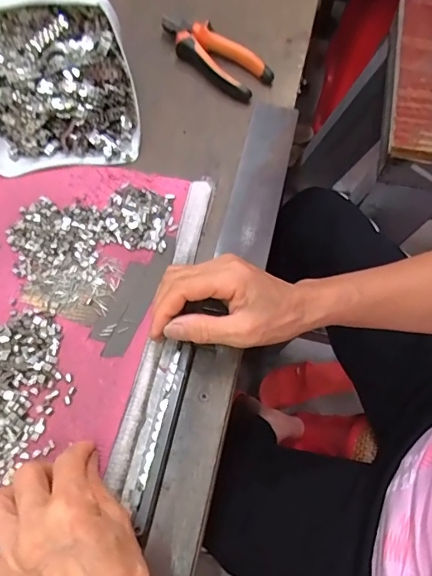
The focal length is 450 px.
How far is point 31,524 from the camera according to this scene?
9.91 inches

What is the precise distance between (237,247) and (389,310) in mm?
146

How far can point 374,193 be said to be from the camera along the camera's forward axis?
0.601 m

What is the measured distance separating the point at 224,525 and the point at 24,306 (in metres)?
0.341

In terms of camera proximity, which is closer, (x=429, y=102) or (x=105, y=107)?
(x=105, y=107)

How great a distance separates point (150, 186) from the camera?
0.438 meters

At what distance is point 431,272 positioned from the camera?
15.08 inches

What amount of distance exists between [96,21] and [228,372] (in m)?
0.377

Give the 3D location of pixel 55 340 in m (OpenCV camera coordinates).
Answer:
(-0.134, 0.044, 0.374)

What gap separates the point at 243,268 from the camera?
13.00 inches

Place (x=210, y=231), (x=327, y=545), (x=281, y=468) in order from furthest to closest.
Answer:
(x=281, y=468), (x=327, y=545), (x=210, y=231)

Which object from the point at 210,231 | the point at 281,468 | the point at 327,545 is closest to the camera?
the point at 210,231

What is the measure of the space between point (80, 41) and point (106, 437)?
37.6 centimetres

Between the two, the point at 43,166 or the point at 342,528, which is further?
the point at 342,528

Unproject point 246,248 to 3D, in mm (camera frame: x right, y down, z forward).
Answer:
(29, -37, 423)

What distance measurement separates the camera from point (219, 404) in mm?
366

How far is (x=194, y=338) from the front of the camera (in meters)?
0.334

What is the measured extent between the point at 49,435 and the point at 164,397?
0.309 feet

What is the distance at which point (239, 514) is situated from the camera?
0.531m

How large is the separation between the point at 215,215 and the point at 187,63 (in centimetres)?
21.1

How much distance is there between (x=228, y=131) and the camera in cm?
48.0

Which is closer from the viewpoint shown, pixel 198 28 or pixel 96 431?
pixel 96 431

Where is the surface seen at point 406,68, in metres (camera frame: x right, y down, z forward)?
(0.245, -0.282, 0.576)
